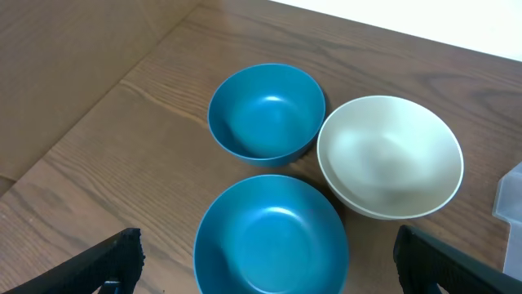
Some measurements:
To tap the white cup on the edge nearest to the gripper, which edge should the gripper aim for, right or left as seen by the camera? Left.
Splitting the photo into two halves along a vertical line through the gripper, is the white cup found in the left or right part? Right.
